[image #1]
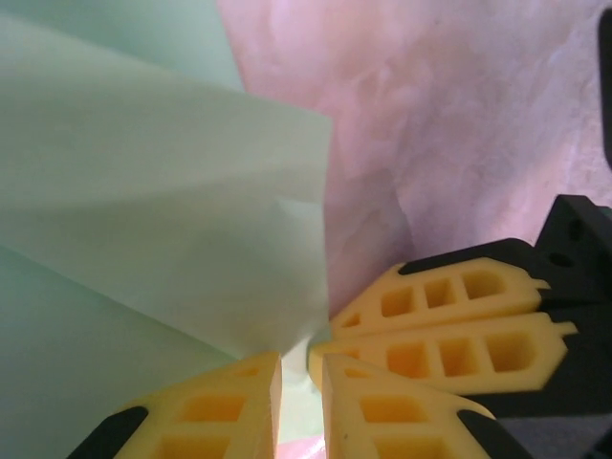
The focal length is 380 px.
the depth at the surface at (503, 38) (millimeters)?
144

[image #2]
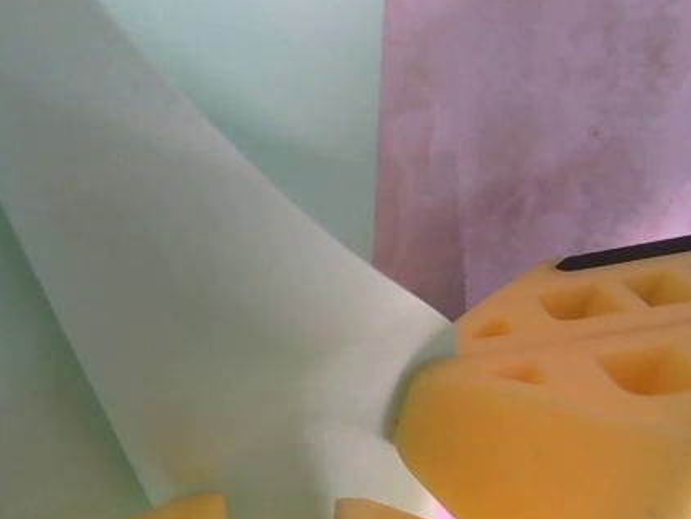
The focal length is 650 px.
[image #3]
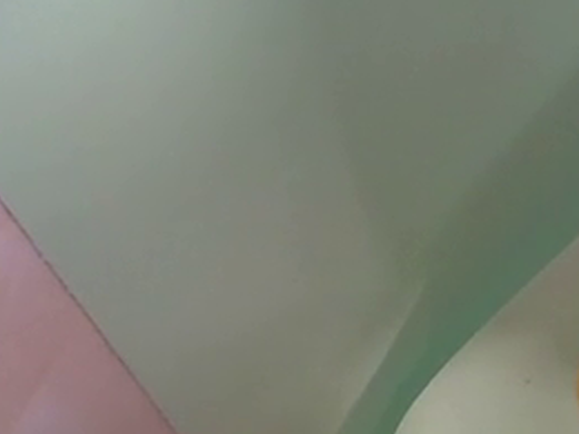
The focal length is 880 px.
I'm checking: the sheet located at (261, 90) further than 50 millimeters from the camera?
Yes

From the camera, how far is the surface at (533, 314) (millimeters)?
103

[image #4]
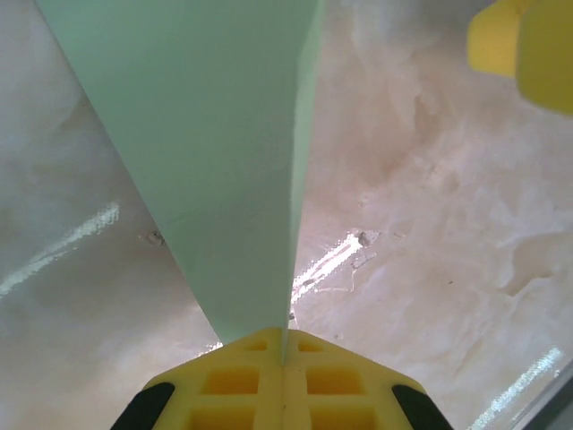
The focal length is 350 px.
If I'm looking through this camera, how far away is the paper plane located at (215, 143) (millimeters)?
124

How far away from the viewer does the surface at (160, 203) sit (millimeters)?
120

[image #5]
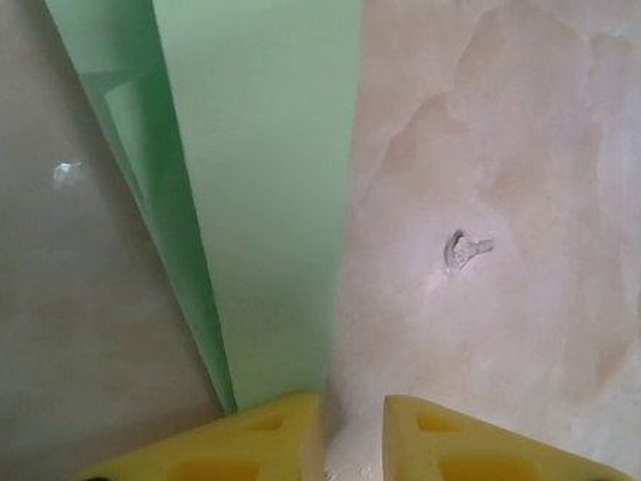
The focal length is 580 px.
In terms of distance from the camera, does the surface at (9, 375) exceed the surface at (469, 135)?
No

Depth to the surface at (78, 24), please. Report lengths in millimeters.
67

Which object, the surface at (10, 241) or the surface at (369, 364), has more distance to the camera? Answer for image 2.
surface at (369, 364)

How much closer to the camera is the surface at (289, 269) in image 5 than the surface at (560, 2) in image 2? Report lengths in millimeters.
62

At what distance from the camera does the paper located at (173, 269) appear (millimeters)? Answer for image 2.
76

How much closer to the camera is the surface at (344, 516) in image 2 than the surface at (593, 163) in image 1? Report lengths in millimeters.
183

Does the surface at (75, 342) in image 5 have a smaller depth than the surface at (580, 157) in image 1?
Yes

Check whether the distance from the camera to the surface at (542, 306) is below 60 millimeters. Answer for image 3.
No

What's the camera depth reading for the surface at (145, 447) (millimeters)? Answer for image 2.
84

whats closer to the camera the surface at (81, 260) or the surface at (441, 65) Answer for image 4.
surface at (81, 260)

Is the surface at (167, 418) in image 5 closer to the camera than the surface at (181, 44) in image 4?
Yes

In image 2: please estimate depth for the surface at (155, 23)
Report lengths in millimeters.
79

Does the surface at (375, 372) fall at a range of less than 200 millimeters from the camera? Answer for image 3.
Yes

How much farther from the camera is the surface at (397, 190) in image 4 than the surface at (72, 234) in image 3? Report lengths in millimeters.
55

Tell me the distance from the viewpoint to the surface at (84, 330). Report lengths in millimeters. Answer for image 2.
75

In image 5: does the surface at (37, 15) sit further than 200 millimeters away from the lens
No

